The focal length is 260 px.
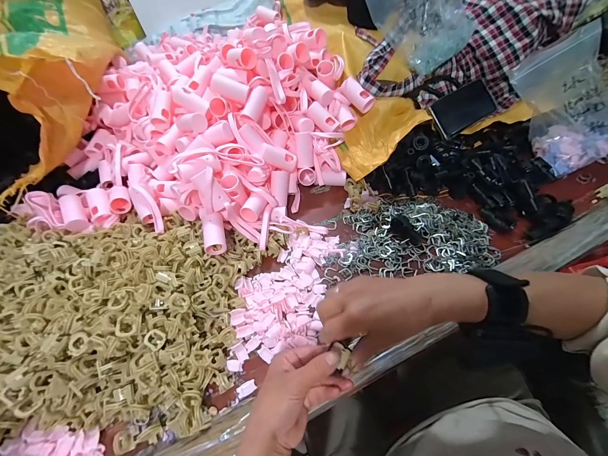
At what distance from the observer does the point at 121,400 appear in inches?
12.58

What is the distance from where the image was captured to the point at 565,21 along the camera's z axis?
492 mm

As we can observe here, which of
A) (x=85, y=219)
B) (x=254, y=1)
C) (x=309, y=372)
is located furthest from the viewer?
(x=254, y=1)

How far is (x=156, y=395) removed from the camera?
318mm

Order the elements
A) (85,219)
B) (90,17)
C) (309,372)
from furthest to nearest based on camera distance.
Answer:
(90,17)
(85,219)
(309,372)

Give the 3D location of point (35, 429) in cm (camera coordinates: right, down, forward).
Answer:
(-32.0, 24.0, 31.4)

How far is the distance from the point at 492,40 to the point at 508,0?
0.07 m

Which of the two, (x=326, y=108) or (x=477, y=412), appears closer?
(x=477, y=412)

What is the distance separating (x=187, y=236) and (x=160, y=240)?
0.04 metres

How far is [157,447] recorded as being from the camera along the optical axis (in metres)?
0.31

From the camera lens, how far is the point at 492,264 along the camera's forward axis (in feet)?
1.33

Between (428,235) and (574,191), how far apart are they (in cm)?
28.3

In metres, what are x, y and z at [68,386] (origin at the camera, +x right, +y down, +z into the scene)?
(-0.283, 0.191, 0.318)

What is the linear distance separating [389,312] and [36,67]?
0.58 meters

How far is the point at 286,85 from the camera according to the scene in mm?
469

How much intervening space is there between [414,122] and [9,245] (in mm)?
720

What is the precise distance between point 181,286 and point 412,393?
430mm

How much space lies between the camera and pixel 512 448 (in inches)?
11.00

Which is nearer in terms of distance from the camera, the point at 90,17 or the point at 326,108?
the point at 326,108

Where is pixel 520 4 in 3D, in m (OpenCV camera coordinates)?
(0.383, -0.395, 0.467)

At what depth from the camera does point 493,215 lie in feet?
1.45

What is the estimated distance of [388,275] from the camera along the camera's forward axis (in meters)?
0.41

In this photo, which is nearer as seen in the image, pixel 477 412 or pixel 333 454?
pixel 477 412
